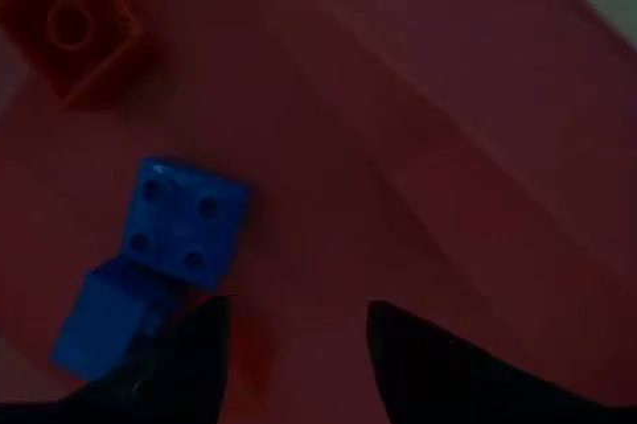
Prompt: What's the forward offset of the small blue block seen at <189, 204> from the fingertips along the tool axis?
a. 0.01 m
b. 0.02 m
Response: b

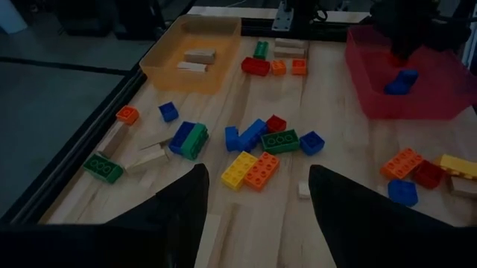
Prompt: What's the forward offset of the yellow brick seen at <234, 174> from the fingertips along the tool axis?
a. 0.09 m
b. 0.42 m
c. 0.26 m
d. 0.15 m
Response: c

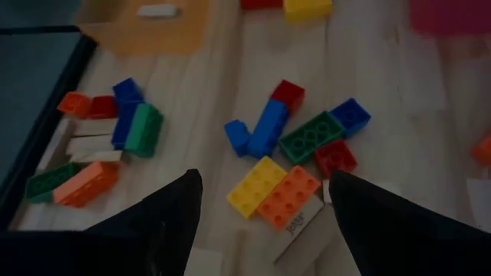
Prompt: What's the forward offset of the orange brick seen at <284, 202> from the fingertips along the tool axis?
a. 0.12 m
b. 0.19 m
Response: a

